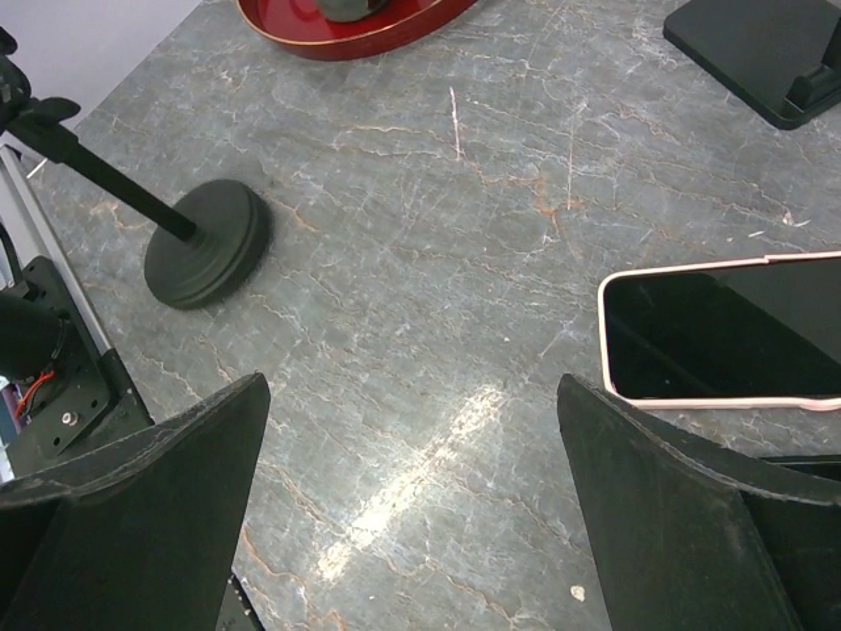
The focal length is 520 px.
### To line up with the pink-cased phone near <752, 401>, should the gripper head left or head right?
right

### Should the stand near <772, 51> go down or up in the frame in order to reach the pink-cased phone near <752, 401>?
down

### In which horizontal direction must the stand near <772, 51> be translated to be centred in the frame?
left

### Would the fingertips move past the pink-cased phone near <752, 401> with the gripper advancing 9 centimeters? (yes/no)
yes

